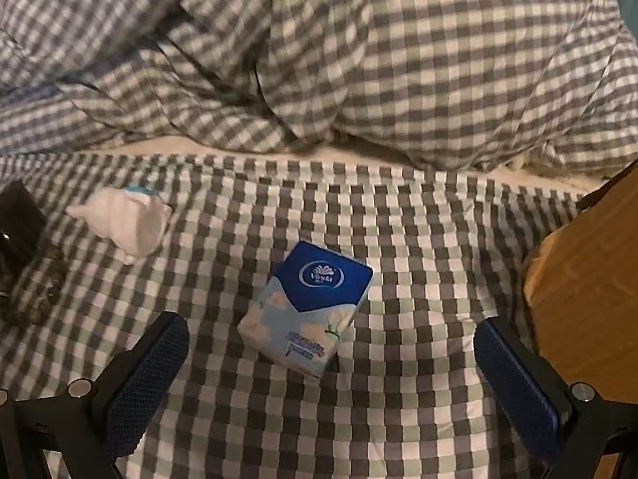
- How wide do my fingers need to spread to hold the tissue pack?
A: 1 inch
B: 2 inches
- B
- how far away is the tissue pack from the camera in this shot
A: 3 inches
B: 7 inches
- B
